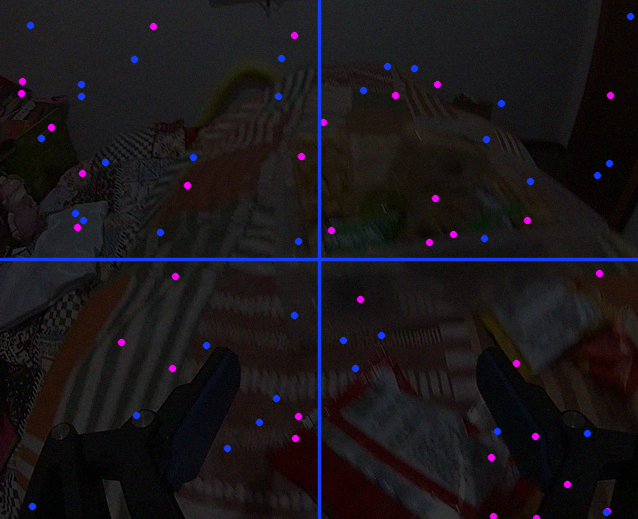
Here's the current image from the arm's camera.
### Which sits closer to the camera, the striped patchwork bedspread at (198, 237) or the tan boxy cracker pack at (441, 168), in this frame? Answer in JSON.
{"value": "tan boxy cracker pack"}

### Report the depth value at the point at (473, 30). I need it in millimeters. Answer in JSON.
{"value_mm": 1297}

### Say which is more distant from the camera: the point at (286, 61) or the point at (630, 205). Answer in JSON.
{"value": "point at (286, 61)"}

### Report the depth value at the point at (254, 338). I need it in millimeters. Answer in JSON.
{"value_mm": 230}

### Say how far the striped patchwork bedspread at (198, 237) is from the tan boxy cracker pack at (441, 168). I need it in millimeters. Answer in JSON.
{"value_mm": 237}

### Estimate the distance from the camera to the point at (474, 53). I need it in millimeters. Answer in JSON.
{"value_mm": 1397}

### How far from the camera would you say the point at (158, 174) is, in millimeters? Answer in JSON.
{"value_mm": 858}

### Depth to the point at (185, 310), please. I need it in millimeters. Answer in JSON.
{"value_mm": 249}

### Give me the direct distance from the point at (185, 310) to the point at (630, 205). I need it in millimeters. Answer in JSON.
{"value_mm": 1582}

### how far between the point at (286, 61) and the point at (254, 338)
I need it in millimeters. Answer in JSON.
{"value_mm": 1494}

